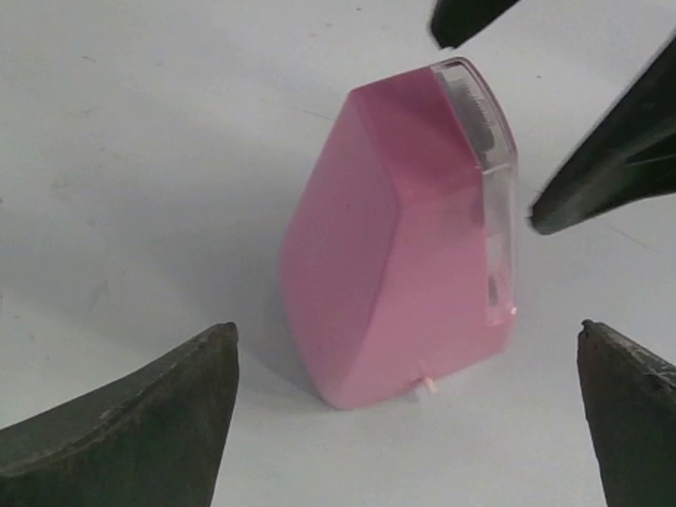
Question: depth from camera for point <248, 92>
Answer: ~0.405 meters

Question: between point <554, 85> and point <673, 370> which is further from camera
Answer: point <554, 85>

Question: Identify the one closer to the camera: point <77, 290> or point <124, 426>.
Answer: point <124, 426>

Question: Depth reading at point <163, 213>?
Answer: ~0.379 meters

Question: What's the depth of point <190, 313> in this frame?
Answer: ~0.359 meters

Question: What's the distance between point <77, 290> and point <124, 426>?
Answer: ~0.295 meters

